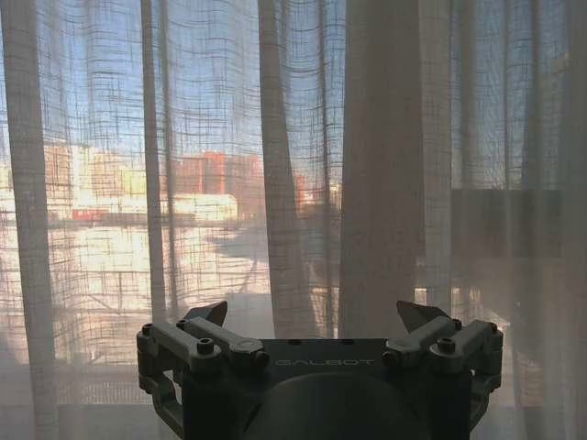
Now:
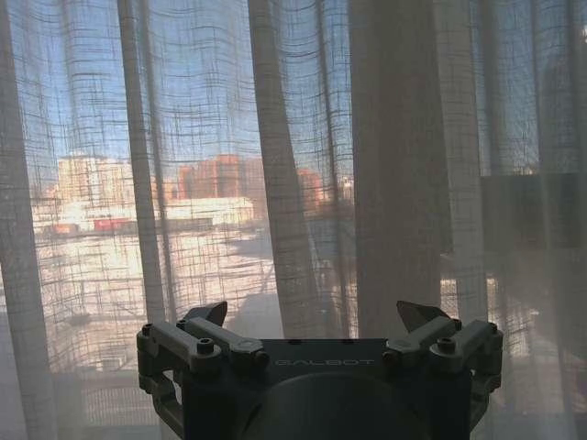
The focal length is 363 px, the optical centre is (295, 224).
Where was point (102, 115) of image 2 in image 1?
[117, 111]
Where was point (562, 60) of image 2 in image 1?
[528, 93]
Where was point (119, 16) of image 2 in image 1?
[139, 22]
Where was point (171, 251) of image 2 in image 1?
[173, 239]
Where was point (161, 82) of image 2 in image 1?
[175, 85]
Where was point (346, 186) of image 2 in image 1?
[332, 190]
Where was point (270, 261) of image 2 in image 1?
[263, 253]
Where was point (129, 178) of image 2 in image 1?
[140, 170]
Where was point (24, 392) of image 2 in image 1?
[29, 361]
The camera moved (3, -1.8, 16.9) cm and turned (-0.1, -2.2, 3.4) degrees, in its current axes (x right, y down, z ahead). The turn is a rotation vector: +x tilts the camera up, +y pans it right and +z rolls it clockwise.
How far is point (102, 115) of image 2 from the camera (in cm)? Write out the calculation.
Same point in image 1: (117, 111)
Lens distortion: small
With the camera's turn undone = (117, 111) rotated by (0.1, 2.2, -3.4) degrees = (128, 123)
Parallax in x = 128 - 102 = 26 px
Pixels from centre = 128 - 295 = -167 px
Depth = (focal length * move right - pixels from centre * move ahead) / parallax = (363 * 3 - (-167) * 16.9) / 26 = (1089 - (-2822.3)) / 26 = 3911.3 / 26 = 150.4 cm
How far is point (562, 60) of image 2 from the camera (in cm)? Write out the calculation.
Same point in image 1: (528, 93)
Lens distortion: small
With the camera's turn undone = (528, 93) rotated by (0.1, 2.2, -3.4) degrees = (540, 75)
Parallax in x = 540 - 562 = -22 px
Pixels from centre = 540 - 295 = 245 px
Depth = (focal length * move right - pixels from centre * move ahead) / parallax = (363 * 3 - 245 * 16.9) / (-22) = (1089 - 4140.5) / (-22) = -3051.5 / (-22) = 138.7 cm
